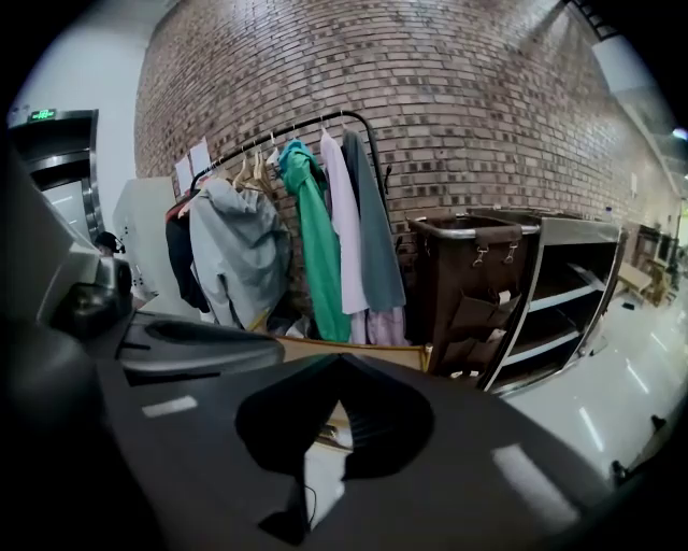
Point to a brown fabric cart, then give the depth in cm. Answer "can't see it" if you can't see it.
(x=463, y=280), 40.5 cm
